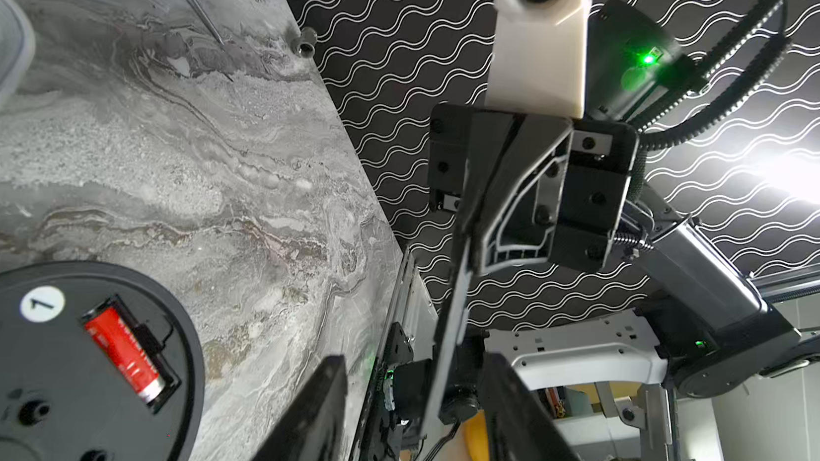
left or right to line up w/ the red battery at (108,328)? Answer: That's left.
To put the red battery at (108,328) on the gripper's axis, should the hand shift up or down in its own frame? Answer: It's down.
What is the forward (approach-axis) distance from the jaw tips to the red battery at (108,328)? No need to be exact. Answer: I'd say 5 cm.
